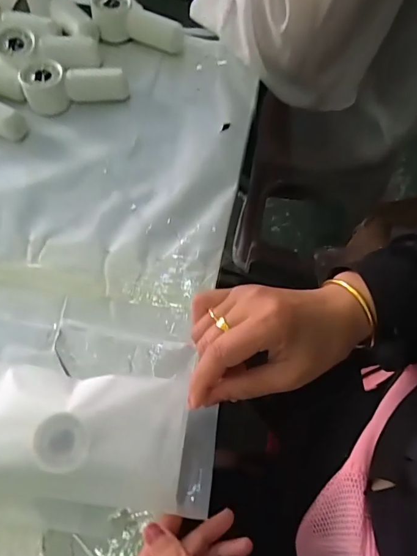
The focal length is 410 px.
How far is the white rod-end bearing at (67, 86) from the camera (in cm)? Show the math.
Edges: (23, 94), (122, 72)
Physical span ≈ 11.2 cm
Span in the image = √((122 − 23)² + (94 − 72)²) = 101 px
Depth = focal length × physical span / span in the image = 410 × 11.2 / 101 = 45.5 cm
